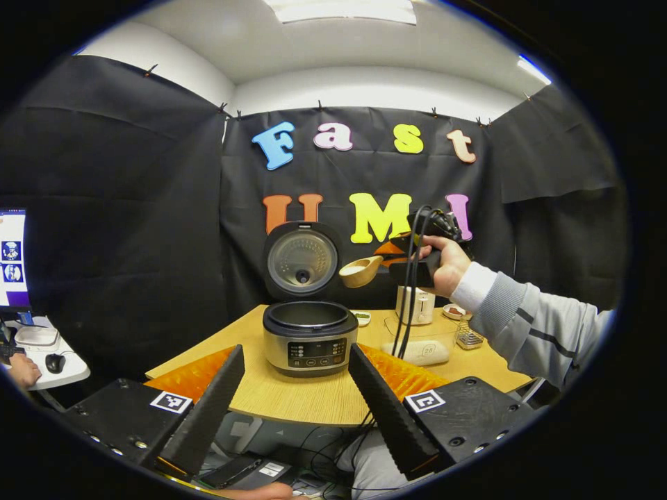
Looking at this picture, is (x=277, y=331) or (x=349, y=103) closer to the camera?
(x=277, y=331)

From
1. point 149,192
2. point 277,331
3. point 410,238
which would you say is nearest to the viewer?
point 410,238

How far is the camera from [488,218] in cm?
107.2

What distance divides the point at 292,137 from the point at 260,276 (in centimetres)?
91.6

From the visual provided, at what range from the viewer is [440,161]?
1104 mm

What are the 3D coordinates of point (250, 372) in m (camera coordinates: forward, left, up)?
(0.423, 0.186, -0.334)

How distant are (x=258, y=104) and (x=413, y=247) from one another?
1495mm

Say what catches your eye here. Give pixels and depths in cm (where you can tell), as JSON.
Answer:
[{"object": "rice cooker", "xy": [310, 337], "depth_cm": 40.8}, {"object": "wooden table", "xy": [290, 399], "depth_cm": 33.5}, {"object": "wooden spoon", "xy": [361, 272]}, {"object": "wire mesh holder", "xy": [470, 337]}]

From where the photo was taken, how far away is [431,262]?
301 mm

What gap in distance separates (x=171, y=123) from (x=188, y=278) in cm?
90.1

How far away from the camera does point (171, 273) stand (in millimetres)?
787

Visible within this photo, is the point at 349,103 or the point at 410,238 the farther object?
the point at 349,103

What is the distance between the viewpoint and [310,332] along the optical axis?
16.55 inches

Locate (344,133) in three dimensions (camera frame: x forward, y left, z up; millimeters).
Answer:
(1118, -86, 762)

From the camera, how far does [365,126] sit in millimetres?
1117

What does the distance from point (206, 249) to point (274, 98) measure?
121.6cm

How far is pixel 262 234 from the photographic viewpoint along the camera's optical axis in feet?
3.602

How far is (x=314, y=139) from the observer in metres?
1.118
